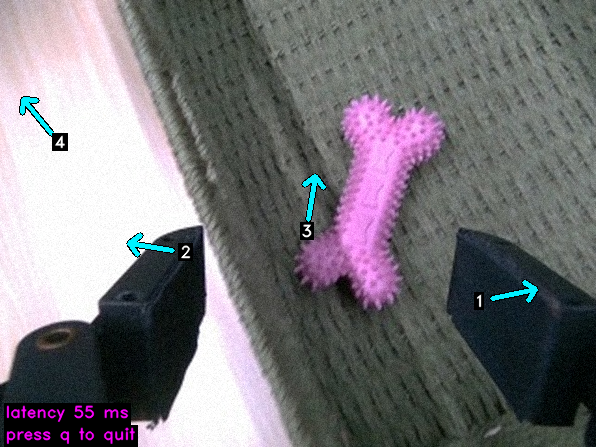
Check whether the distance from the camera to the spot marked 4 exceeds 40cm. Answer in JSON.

{"result": false}

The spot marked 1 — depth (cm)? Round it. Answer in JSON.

{"result_cm": 7}

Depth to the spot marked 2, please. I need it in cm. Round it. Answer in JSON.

{"result_cm": 27}

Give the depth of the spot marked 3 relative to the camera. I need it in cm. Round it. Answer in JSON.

{"result_cm": 26}

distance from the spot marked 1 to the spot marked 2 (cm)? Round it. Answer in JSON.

{"result_cm": 25}

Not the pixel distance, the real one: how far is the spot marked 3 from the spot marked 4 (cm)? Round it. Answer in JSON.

{"result_cm": 23}

